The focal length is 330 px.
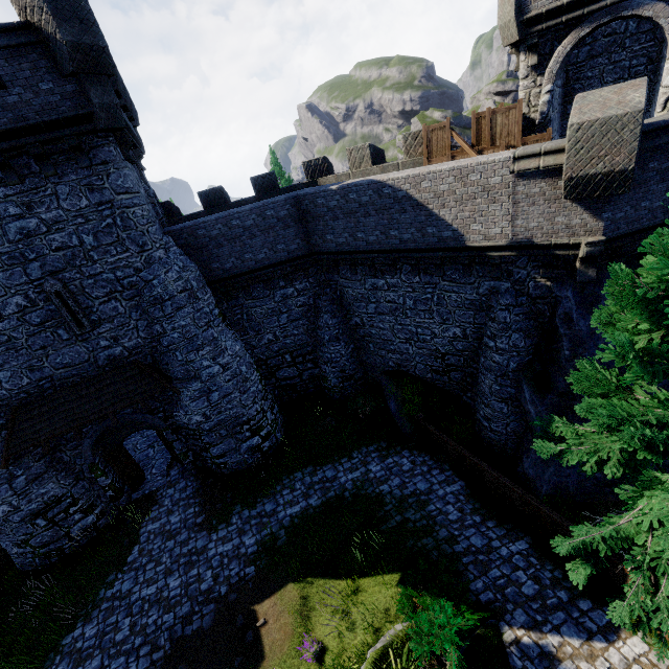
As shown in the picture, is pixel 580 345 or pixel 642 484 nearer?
pixel 642 484

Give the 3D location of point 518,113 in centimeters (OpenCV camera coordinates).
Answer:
(650, -779, 1179)

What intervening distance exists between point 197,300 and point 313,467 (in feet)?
28.5

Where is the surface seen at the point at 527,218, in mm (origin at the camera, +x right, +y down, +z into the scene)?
(5721, -3426, 9922)

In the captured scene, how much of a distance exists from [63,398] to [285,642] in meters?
11.3

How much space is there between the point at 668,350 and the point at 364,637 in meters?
9.35

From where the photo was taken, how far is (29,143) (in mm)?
9695

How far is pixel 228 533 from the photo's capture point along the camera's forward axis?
1300 centimetres

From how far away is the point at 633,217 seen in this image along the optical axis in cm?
909

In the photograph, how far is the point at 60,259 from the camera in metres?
11.3

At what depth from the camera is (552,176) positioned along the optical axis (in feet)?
29.8

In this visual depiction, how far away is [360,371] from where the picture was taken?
58.9 ft

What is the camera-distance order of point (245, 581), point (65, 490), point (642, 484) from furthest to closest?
point (65, 490) > point (245, 581) > point (642, 484)

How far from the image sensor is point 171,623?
10773 millimetres

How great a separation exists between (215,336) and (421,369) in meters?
9.55

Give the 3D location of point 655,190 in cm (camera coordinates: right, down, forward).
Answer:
(848, -379, 883)

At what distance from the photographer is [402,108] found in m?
78.2

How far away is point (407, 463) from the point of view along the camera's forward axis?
13.9 meters

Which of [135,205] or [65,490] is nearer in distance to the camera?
[135,205]

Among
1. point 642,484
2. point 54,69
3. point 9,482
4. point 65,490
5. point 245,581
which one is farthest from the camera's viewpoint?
point 65,490

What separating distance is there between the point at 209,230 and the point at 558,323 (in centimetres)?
1369

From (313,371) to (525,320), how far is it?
36.3 ft
